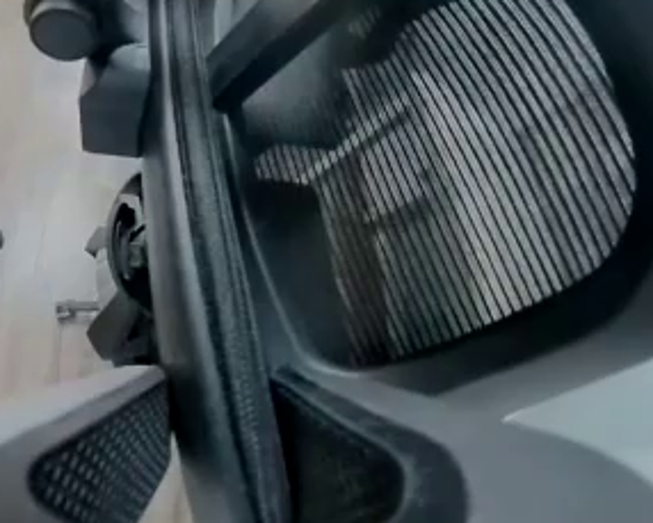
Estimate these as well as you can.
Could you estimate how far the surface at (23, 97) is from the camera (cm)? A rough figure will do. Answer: 79 centimetres.
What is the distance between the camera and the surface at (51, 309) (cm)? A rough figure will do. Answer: 74 centimetres.
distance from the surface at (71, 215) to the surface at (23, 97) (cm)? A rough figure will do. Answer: 51 centimetres.
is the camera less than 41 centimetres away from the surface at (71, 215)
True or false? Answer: False.
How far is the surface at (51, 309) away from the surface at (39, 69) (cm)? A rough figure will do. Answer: 90 centimetres.
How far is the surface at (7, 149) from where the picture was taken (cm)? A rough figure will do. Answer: 74 centimetres.
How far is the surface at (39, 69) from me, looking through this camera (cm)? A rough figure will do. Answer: 84 centimetres.
